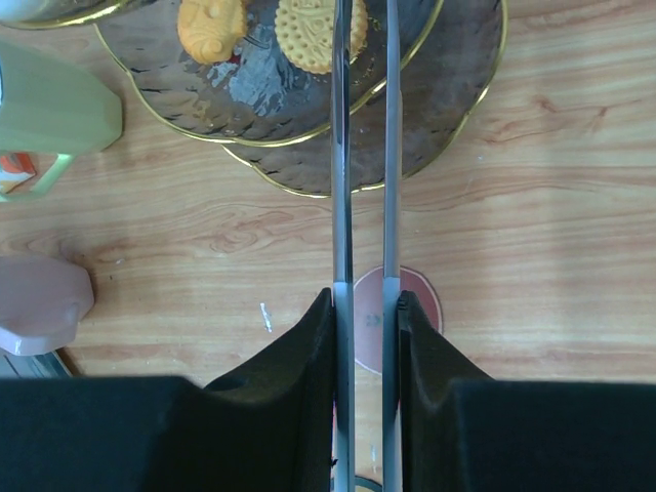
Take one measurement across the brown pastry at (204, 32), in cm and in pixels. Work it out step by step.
True span ~ 3.6 cm
Endpoints: (177, 32), (246, 32)
Apparent span = 246 - 177 = 69 px
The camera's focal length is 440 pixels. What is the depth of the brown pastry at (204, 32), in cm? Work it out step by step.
Distance from the camera = focal length * true span / apparent span = 440 * 3.6 / 69 = 23.0 cm
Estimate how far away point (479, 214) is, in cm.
32.8
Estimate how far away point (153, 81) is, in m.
0.23
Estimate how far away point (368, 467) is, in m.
0.36
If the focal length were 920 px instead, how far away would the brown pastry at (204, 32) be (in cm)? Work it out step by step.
Distance from the camera = focal length * true span / apparent span = 920 * 3.6 / 69 = 48.0 cm
